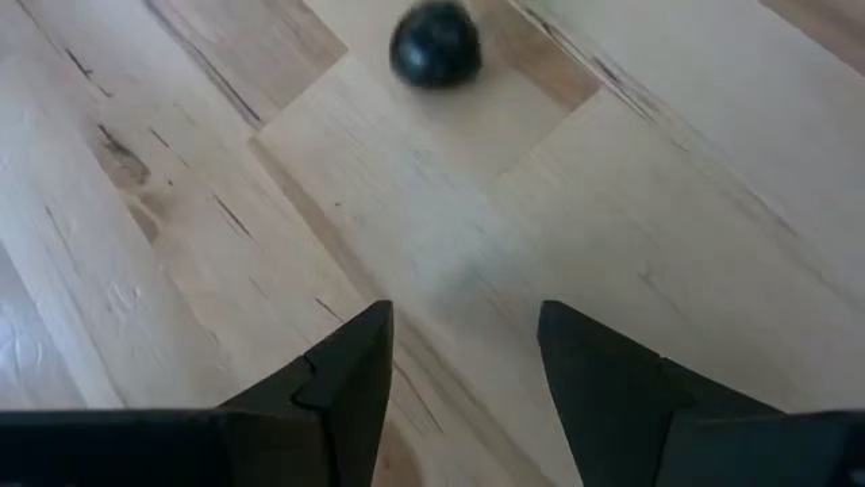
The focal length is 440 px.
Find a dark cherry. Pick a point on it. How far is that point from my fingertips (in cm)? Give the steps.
Where the fingertips would meet: pixel (476, 323), depth ≈ 11.0 cm
Dark cherry: pixel (434, 41), depth ≈ 12.0 cm
Ahead = object depth - fingertip depth = 12.0 - 11.0 = 1.0 cm
Right of the fingertips ≈ -1.0 cm
Down from the fingertips ≈ -7.6 cm
Straight-line distance = sqrt(ahead^2 + right^2 + down^2) = sqrt(1.0^2 + (-1.0)^2 + (-7.6)^2) = 7.7 cm
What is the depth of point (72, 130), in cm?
15.8
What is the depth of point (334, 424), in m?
0.061
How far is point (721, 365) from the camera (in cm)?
10.3
